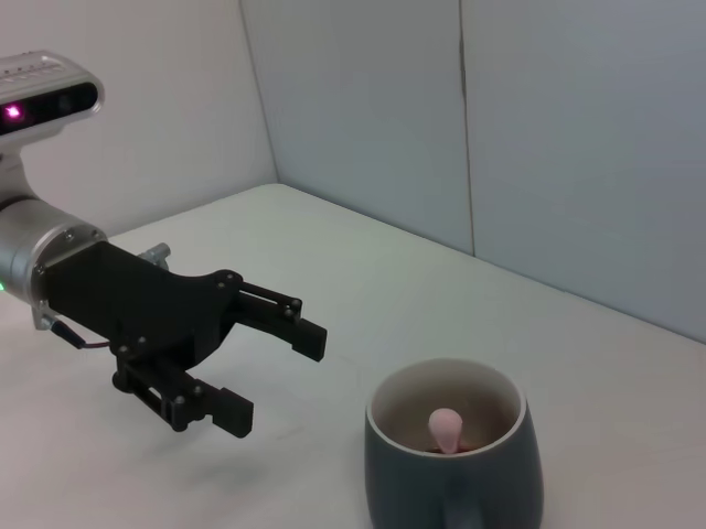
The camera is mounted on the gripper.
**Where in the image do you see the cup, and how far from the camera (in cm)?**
[453, 455], 30.2 cm

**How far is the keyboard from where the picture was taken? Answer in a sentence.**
This photo doesn't show any keyboard.

